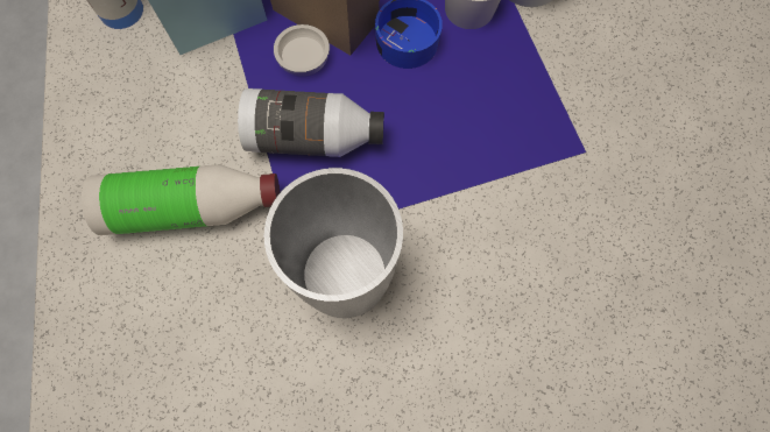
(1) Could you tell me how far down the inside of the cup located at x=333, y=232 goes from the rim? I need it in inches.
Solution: 5.1in
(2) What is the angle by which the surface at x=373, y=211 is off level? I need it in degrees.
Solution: 88 deg
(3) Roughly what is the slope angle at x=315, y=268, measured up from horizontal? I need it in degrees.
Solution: 0 deg
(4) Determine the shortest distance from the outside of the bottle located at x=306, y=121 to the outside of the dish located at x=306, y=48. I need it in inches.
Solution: 1.5in
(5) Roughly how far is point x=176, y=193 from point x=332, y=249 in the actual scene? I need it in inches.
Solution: 5.7in
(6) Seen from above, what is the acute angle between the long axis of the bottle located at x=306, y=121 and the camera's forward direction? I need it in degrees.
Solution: 90 deg
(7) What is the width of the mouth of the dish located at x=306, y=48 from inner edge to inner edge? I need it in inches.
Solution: 1.9in
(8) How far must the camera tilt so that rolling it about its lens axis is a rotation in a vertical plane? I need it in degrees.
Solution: 71 deg
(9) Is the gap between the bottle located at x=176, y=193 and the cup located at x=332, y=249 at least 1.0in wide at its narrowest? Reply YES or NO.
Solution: YES
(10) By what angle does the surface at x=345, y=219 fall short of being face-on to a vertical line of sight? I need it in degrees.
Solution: 86 deg
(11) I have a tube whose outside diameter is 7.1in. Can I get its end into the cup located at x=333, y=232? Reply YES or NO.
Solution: NO
